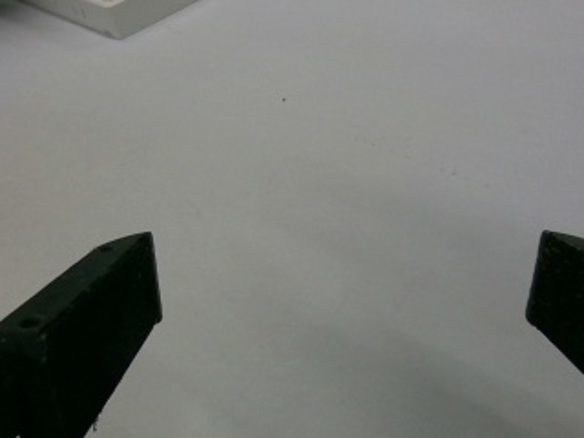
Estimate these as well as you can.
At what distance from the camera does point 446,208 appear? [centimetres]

16.8

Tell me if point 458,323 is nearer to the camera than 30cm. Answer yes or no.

Yes.

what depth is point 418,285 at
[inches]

5.8

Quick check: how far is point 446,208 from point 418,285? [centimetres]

4.1

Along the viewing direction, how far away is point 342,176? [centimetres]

18.7

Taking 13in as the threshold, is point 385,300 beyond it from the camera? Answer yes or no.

No.

